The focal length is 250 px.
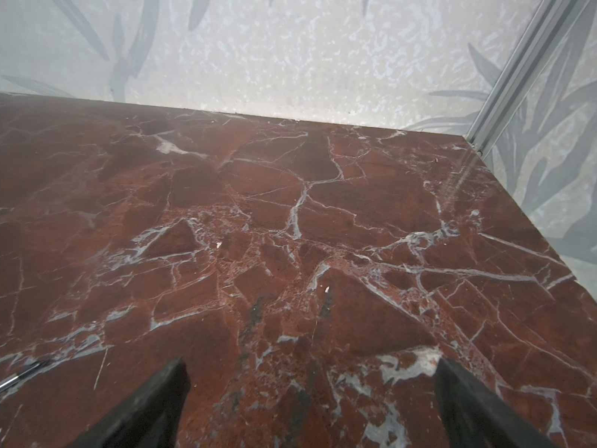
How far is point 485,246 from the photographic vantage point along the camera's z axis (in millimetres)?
248

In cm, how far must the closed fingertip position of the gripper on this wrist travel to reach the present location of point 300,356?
8.3

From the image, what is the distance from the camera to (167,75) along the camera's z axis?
393 millimetres

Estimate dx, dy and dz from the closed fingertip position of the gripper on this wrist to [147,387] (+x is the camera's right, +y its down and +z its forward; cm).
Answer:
(-4.9, -0.4, -1.6)

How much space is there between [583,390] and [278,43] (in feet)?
1.517

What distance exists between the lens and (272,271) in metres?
0.212

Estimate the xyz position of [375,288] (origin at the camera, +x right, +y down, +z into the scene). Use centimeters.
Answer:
(6.5, 5.1, 20.9)

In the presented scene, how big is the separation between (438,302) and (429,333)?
30 mm

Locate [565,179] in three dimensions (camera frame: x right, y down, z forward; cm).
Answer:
(34.0, -5.4, 30.4)

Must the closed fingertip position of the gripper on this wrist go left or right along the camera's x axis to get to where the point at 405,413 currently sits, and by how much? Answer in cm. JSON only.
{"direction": "right", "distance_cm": 6.3}

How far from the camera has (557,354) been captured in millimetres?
181

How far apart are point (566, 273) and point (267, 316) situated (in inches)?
11.32

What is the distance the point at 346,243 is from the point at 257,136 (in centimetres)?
20.0

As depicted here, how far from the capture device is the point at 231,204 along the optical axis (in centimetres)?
26.1

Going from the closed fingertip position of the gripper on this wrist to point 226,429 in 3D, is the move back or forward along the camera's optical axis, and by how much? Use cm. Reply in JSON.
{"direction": "forward", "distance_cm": 4.9}

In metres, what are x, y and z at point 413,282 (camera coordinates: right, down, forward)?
(0.100, 0.048, 0.215)

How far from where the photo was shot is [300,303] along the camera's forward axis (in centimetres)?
19.6

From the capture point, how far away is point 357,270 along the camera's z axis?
218 mm

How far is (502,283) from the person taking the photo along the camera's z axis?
0.721 feet

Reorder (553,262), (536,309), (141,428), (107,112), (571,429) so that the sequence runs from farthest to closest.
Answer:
(107,112)
(553,262)
(536,309)
(571,429)
(141,428)

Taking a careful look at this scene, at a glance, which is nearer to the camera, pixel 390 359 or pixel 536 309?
pixel 390 359

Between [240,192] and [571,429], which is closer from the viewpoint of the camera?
[571,429]

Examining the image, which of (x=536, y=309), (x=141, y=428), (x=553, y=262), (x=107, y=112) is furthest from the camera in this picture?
(x=107, y=112)

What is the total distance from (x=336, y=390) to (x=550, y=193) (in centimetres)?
37.9

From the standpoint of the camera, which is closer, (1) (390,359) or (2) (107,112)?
(1) (390,359)

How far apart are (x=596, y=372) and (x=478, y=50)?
389 millimetres

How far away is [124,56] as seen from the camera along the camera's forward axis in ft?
1.241
